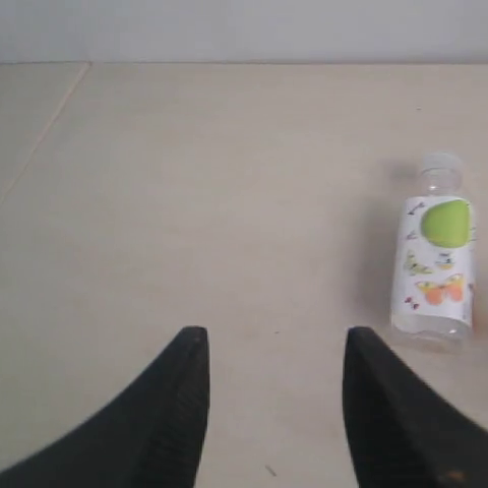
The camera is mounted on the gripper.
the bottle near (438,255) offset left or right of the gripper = 5 inches to the right
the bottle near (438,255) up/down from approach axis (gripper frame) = 4 inches down
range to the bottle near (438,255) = 16 inches
